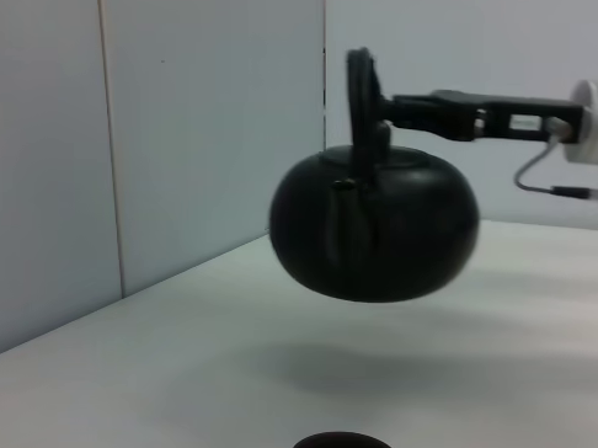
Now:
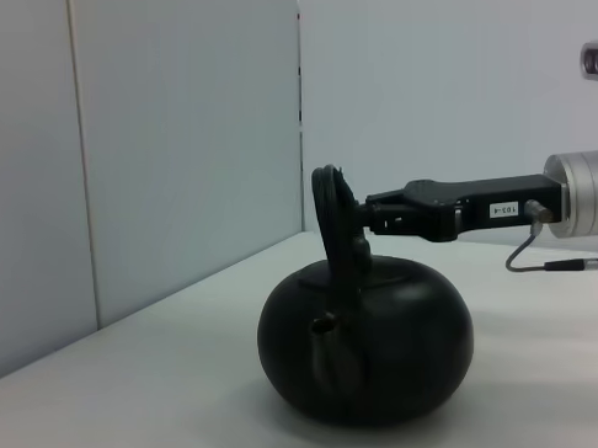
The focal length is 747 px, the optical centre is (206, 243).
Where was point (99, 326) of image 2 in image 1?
[123, 295]
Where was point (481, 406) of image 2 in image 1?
[491, 374]
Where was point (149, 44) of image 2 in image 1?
[175, 21]
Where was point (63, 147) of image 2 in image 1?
[91, 119]
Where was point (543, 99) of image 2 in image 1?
[566, 79]
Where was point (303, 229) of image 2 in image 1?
hidden
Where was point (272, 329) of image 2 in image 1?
moved
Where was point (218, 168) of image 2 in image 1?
[241, 144]
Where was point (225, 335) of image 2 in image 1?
[245, 305]
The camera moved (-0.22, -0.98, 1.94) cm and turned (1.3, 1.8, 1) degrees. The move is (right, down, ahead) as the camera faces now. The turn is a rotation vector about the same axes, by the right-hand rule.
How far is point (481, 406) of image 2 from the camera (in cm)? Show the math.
In image 1: (491, 374)
Lens distortion: small
With the camera's turn undone = (491, 374) rotated by (-1.3, -1.8, -1) degrees = (468, 385)
Parallax in y = 385 - 406 = -21 px
Pixels from centre = 385 - 243 = 142 px
Depth = (focal length * move down - pixels from centre * move ahead) / parallax = (747 * (-0.98) - 142 * 1.94) / (-21) = (-732.06 - 275.48) / (-21) = -1007.54 / (-21) = 48.0 cm
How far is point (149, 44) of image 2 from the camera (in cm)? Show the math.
In image 1: (175, 21)
Lens distortion: small
With the camera's turn undone = (175, 21) rotated by (-1.3, -1.8, -1) degrees = (148, 40)
Parallax in y = 40 - 44 = -4 px, too small to triangulate
Estimated depth ~ 69.2 cm
